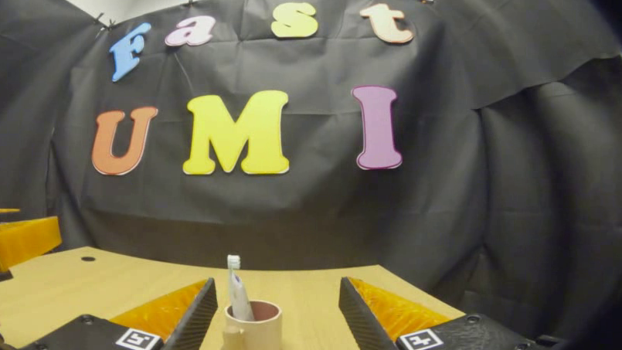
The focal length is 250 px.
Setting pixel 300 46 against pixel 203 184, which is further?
pixel 300 46

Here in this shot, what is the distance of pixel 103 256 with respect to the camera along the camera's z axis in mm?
607

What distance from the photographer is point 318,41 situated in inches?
32.10

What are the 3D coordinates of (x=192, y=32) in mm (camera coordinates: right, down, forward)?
(-498, -719, 818)

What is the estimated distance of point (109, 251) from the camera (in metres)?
0.674

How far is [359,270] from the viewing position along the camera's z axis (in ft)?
2.315

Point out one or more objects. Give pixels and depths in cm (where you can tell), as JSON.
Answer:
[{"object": "toothbrush", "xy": [233, 264]}, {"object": "toothpaste tube", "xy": [242, 304]}, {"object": "beige cup", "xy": [258, 341], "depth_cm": 23.9}]

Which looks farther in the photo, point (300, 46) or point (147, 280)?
point (300, 46)

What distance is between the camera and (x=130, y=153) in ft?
2.349

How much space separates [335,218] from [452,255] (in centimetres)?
45.3

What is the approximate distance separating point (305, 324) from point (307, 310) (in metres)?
0.063

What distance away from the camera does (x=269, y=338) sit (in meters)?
0.247

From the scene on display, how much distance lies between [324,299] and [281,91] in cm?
71.0

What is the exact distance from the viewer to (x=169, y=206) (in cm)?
69.0

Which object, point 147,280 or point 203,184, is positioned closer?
point 147,280

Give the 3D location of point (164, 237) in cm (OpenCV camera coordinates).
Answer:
(-47.8, 24.0, 68.2)

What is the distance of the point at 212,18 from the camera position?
83.4cm

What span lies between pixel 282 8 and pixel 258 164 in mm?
807
